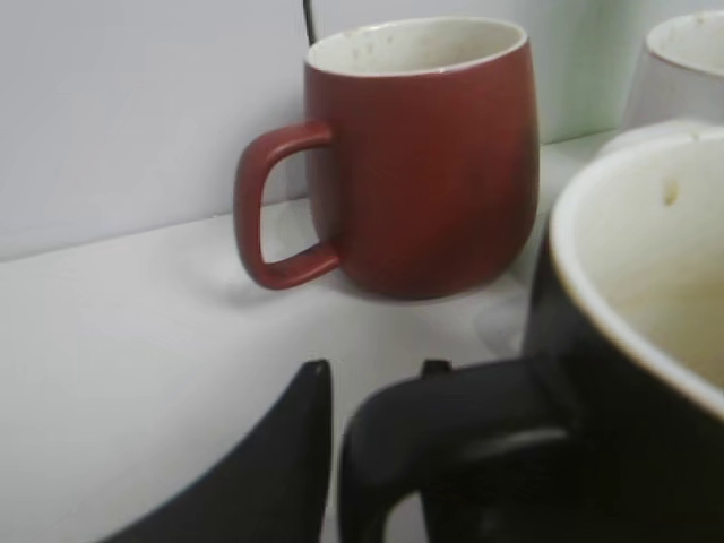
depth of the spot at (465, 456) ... 0.067 metres
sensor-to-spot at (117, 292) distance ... 0.231 metres
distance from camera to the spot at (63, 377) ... 0.189 metres
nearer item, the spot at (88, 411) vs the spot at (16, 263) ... the spot at (88, 411)
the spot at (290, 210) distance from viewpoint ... 0.278 metres
